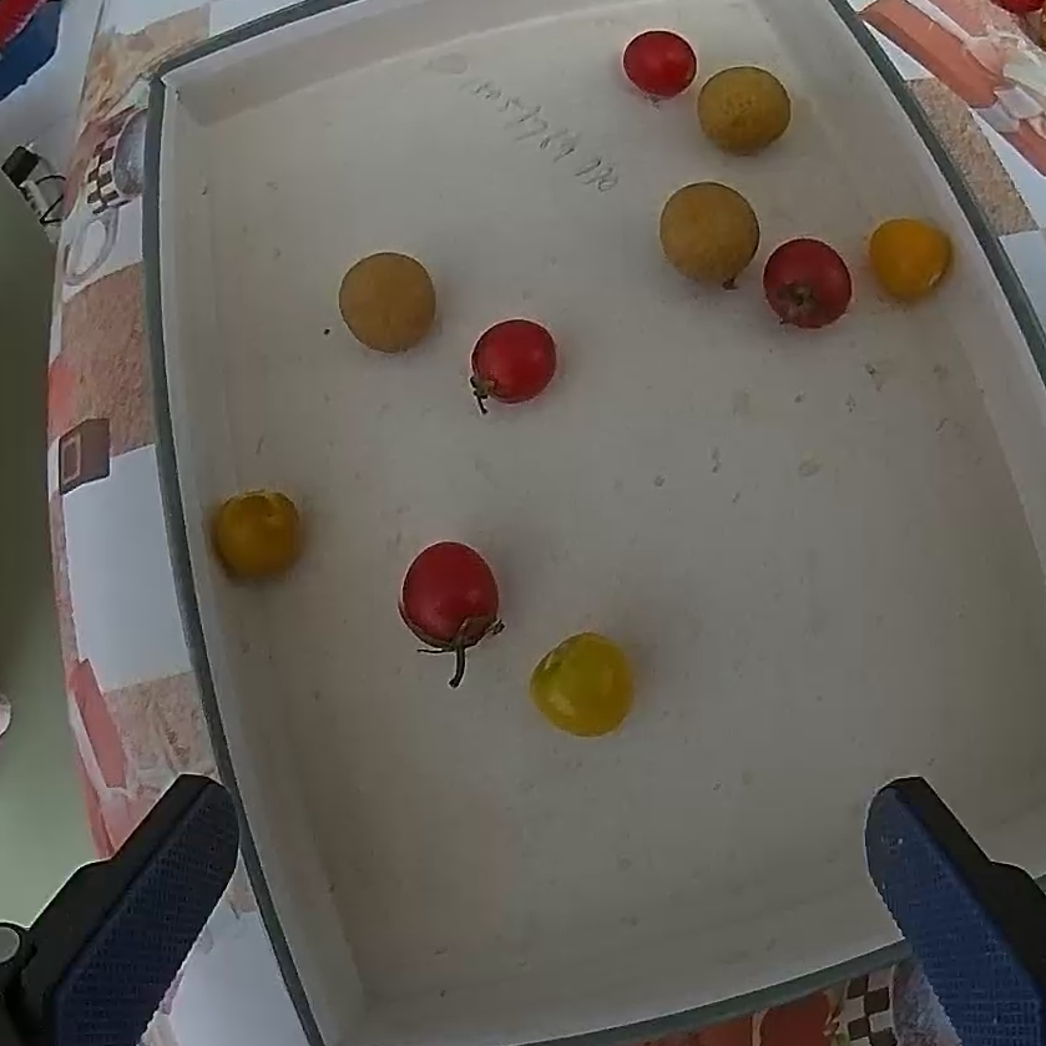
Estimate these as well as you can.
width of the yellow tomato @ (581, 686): 2.2 centimeters
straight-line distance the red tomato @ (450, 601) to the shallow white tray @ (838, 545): 9.4 centimeters
